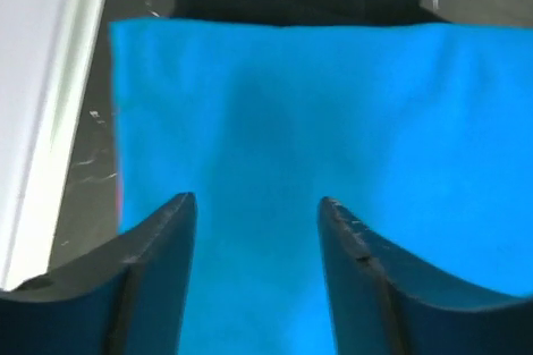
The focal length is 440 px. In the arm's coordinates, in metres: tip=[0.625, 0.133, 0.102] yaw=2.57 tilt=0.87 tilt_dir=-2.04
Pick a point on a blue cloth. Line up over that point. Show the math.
Blue cloth: pixel (468, 140)
Spot straight below the gripper: (268, 198)
Error right in the image ≈ 0.081 m
Error up in the image ≈ 0.025 m
Image right, in the arm's axes = (cos(yaw), sin(yaw)) = (cos(2.57), sin(2.57)) = (-0.841, 0.541)
Image up, in the arm's axes = (-sin(yaw), cos(yaw)) = (-0.541, -0.841)
Move = error right * image right + error up * image up = 0.081 * (-0.841, 0.541) + 0.025 * (-0.541, -0.841) = (-0.082, 0.023) m
Goal = tip + move = (0.625, 0.133) + (-0.082, 0.023) = (0.543, 0.156) m
Length of the move = sqrt((-0.082)^2 + 0.023^2) = 0.085 m
Already lined up (within 0.02 m)? 0.085 >= 0.02, so no
